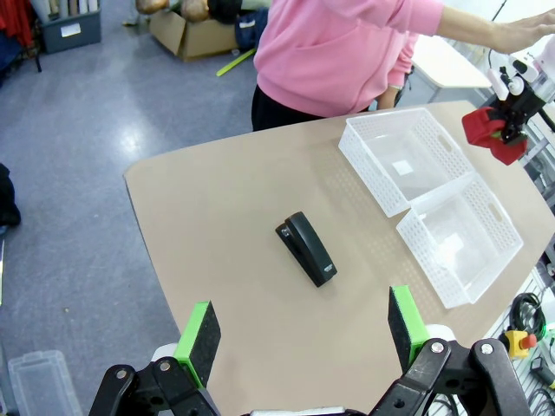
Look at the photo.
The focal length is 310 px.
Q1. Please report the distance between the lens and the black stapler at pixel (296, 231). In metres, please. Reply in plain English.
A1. The depth of the black stapler at pixel (296, 231) is 0.470 m.

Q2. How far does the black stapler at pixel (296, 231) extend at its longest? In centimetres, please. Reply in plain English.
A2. At full length, the black stapler at pixel (296, 231) measures close to 11.2 cm.

